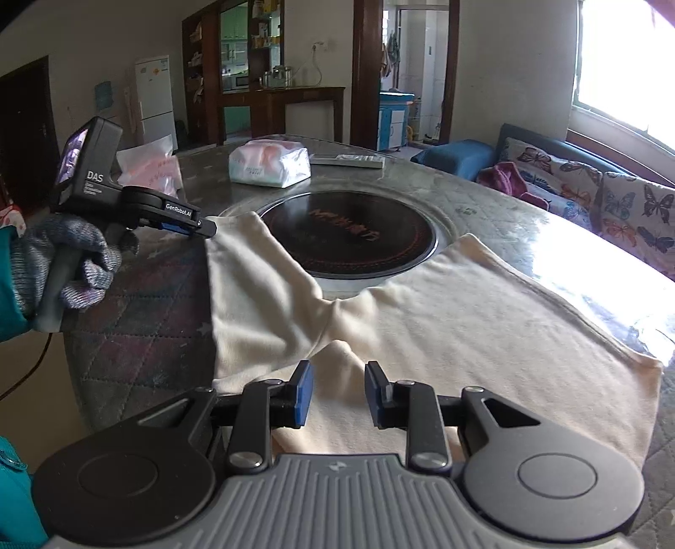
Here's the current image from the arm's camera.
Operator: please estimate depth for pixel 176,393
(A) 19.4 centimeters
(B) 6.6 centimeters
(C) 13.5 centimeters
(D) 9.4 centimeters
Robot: A
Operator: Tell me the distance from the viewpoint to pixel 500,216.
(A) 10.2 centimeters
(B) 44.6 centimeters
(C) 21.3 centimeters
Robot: B
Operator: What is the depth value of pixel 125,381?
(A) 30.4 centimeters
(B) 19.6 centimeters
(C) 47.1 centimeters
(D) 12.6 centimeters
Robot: B
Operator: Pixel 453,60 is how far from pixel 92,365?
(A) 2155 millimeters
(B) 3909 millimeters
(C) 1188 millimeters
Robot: A
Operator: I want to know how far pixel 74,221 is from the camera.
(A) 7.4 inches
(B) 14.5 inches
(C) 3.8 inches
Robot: A
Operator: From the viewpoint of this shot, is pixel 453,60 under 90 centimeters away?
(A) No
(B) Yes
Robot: A
